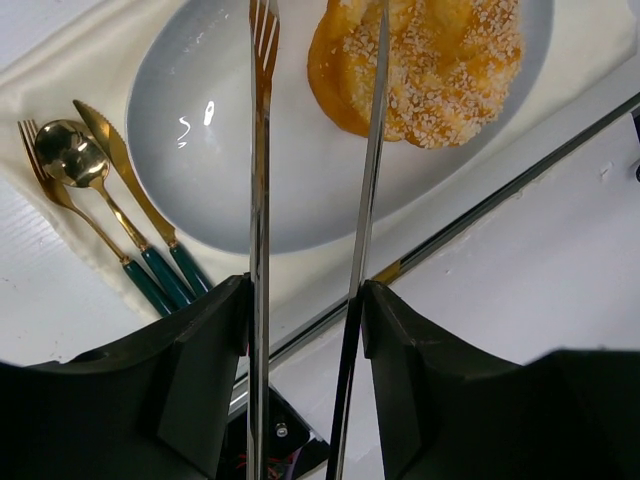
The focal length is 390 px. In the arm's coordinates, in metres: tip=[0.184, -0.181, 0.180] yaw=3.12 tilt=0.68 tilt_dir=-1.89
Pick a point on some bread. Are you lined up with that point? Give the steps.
Bread: pixel (456, 52)
Going straight down, the gripper lands at: (264, 217)
Error right in the picture ~ 0.106 m
Error up in the picture ~ 0.106 m
Picture right, in the arm's axes = (cos(yaw), sin(yaw)) = (cos(3.12), sin(3.12)) = (-1.000, 0.022)
Picture up, in the arm's axes = (-sin(yaw), cos(yaw)) = (-0.022, -1.000)
Move = error right * picture right + error up * picture up = 0.106 * (-1.000, 0.022) + 0.106 * (-0.022, -1.000) = (-0.108, -0.104) m
Target = tip + move = (0.184, -0.181) + (-0.108, -0.104) = (0.076, -0.285) m
Distance to move = sqrt((-0.108)**2 + (-0.104)**2) = 0.150 m
Lined up (within 0.02 m)? 0.150 >= 0.02, so no
